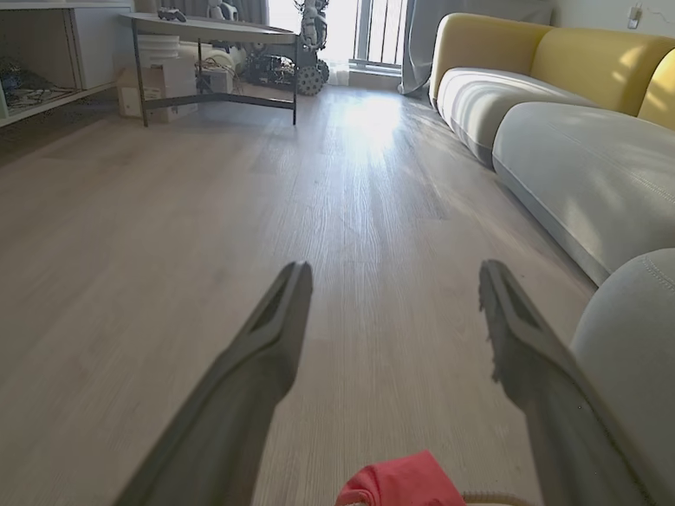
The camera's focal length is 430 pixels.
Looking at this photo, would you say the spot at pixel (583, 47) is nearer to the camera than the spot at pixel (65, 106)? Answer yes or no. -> Yes
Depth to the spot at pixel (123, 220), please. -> I'd estimate 4.2 feet.
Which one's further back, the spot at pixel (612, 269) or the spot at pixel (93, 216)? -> My answer is the spot at pixel (93, 216).
